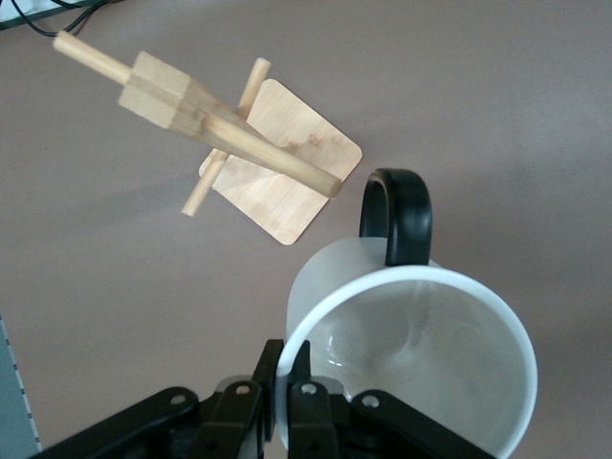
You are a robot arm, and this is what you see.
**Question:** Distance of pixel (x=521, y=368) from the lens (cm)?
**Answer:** approximately 13.8 cm

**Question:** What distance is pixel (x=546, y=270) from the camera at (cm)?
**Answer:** approximately 47.7 cm

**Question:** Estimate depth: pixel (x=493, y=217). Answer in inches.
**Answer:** approximately 18.7 in

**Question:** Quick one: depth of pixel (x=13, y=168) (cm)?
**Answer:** approximately 51.9 cm

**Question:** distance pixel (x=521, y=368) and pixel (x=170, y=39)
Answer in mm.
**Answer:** approximately 533 mm

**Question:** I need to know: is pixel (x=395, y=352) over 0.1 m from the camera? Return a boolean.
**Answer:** true

